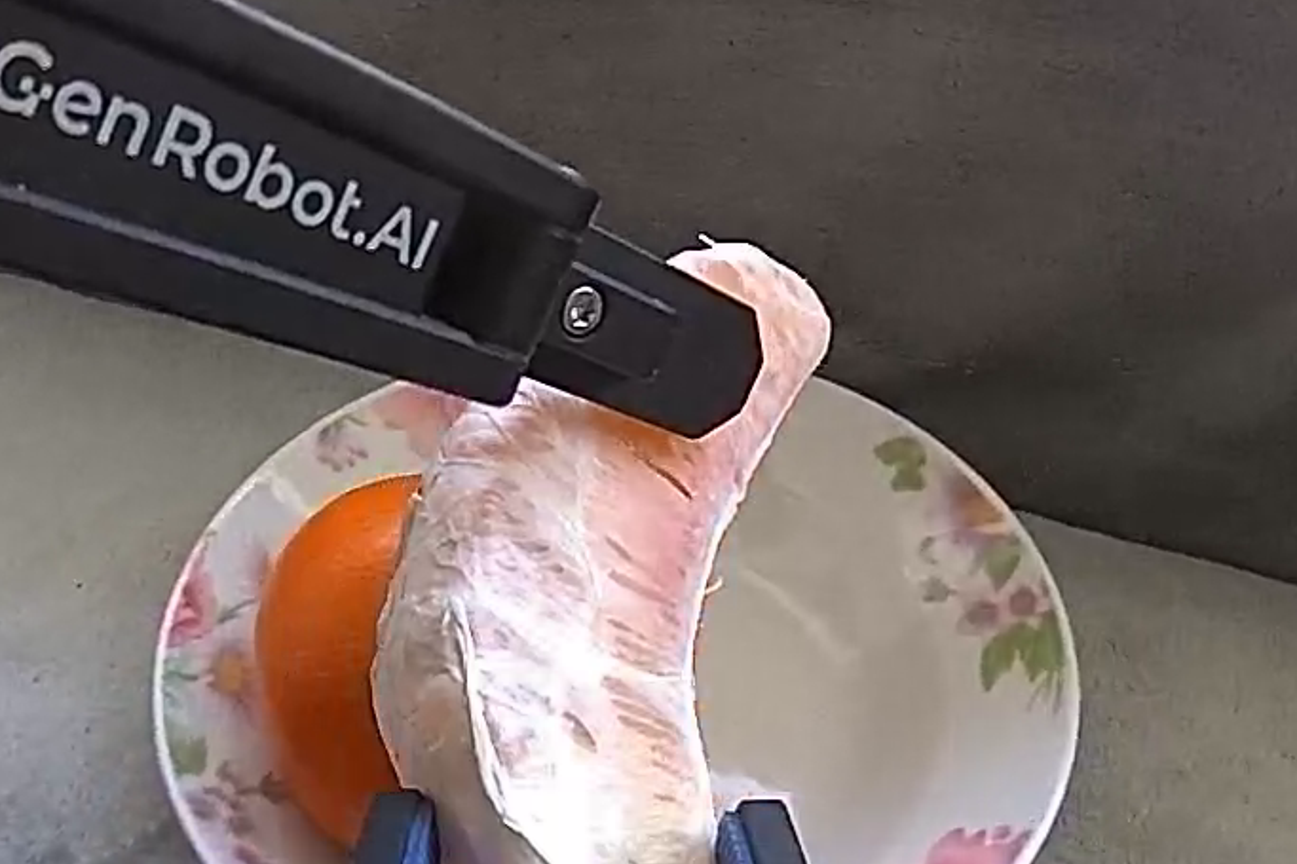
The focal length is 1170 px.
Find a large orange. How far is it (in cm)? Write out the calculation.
Position in the image: (331, 572)
Edges: (316, 825), (341, 495)
Apparent size = √((341 − 316)² + (825 − 495)²) = 331 px
Actual size ≈ 5.7 cm
Distance = focal length × actual size ÷ apparent size = 1170 × 5.7 ÷ 331 = 20.1 cm
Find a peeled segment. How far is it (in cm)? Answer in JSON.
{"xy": [532, 682], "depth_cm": 11.7}
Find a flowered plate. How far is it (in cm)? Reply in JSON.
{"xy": [891, 657], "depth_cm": 23.6}
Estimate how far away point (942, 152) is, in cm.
23.9
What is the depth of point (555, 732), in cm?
11.5
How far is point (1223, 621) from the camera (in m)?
0.26
